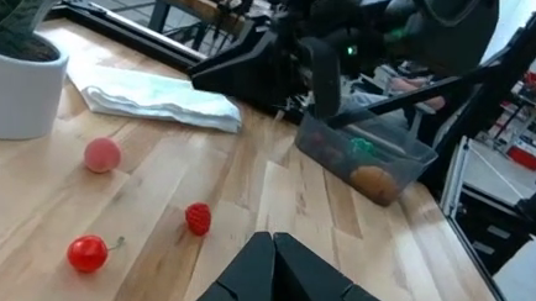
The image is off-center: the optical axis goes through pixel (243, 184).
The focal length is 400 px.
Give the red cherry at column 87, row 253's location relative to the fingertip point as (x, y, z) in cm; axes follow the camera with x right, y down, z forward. (-11.2, 2.7, 15.3)
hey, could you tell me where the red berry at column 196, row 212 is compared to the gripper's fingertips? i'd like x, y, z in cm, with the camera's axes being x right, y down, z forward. (-5.0, 0.7, 24.2)
